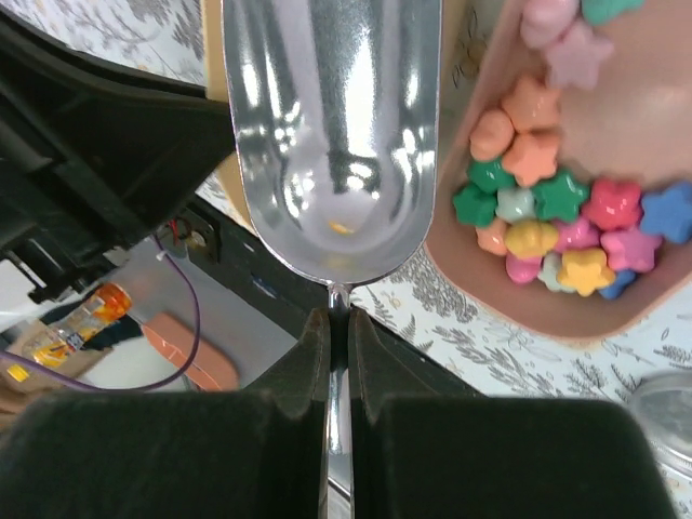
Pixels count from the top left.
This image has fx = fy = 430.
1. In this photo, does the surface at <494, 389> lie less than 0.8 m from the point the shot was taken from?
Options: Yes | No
Yes
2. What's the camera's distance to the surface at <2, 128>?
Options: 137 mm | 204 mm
137 mm
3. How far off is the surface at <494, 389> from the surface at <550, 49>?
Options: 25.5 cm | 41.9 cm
25.5 cm
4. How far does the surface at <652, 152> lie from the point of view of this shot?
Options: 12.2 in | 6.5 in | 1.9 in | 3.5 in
6.5 in
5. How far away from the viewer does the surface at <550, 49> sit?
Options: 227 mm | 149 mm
149 mm
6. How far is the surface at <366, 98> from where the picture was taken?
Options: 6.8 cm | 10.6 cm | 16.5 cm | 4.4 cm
10.6 cm
